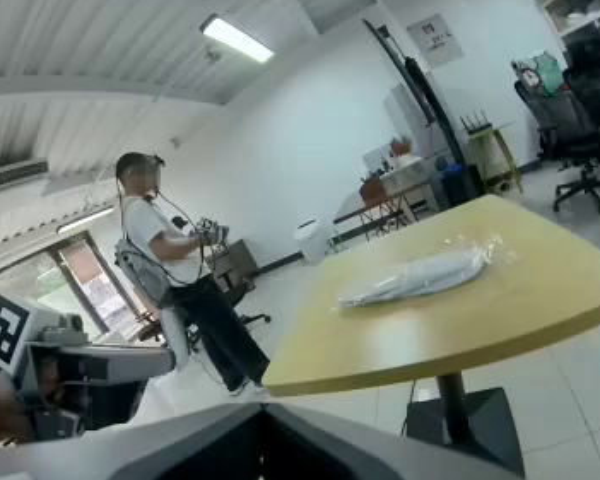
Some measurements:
Q1. Is the surface at (125, 106) at less than 400 centimetres from the camera?
A1. Yes

Q2. distance camera the bag at pixel (423, 277)
Roughly is fine. Write numbers in words.
A2. Forty-seven centimetres

Q3. the surface at (111, 76) vs the surface at (151, 294), which is further away
A3. The surface at (111, 76)

